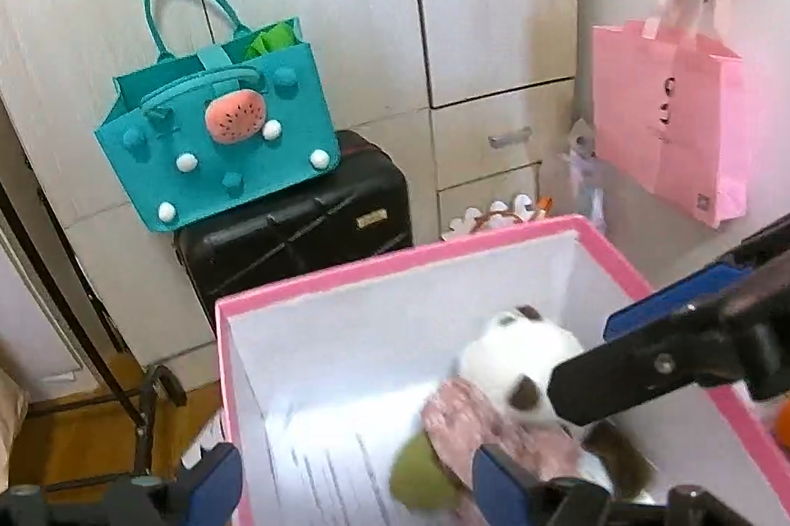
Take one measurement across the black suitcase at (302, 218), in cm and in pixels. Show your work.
Physical size ~ 35.3 cm
Edges: (184, 266), (404, 177)
Size in pixels = sqrt((404 - 184)**2 + (266 - 177)**2) = 237 px
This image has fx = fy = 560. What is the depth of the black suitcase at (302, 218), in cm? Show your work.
Distance = focal length * physical size / size in pixels = 560 * 35.3 / 237 = 83.4 cm
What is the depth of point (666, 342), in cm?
11.6
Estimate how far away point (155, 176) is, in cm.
70.4
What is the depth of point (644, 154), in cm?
81.2
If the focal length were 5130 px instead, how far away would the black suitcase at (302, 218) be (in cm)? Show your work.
Distance = focal length * physical size / size in pixels = 5130 * 35.3 / 237 = 764.1 cm
